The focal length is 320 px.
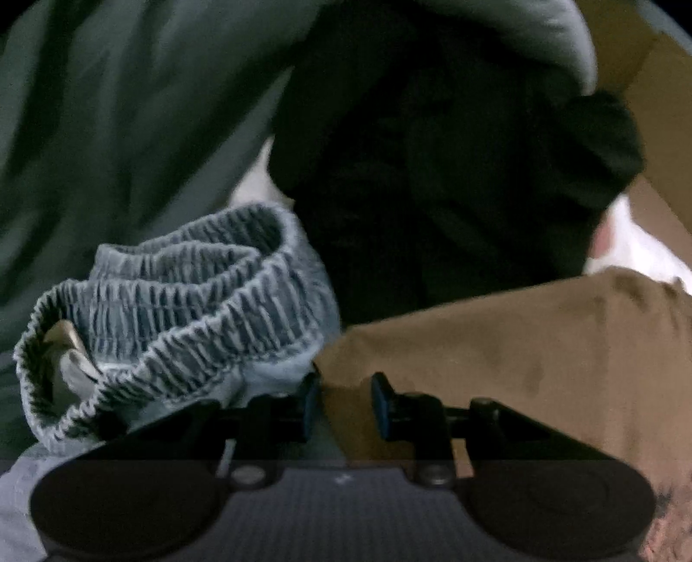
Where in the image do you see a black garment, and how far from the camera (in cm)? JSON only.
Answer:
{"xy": [432, 172], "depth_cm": 13.9}

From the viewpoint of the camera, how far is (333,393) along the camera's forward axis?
14.2 cm

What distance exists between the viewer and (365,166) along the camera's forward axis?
0.148 metres

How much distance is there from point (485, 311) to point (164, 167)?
186mm

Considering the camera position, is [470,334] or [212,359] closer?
[212,359]

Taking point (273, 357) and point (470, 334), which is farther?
point (470, 334)

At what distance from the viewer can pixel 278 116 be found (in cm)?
14.4

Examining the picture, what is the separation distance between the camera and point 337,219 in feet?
0.516

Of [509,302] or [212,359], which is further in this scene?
[509,302]

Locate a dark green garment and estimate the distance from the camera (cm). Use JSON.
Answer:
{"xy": [108, 129], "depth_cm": 10.7}

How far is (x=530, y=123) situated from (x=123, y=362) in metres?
0.215

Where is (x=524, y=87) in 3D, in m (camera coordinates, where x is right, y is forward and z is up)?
(0.091, 0.115, 0.109)

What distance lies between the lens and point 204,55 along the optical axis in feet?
0.364

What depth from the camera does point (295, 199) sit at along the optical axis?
0.517 ft

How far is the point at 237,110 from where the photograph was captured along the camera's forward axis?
0.148 meters

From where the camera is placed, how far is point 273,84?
0.147m

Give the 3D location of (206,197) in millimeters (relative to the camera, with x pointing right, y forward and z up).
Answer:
(-76, 162, 60)

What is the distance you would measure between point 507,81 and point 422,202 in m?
0.085

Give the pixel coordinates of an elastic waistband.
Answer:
(181, 311)

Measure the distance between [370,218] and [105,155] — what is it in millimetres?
143

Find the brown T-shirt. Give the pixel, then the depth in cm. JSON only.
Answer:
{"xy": [519, 346], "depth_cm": 15.8}
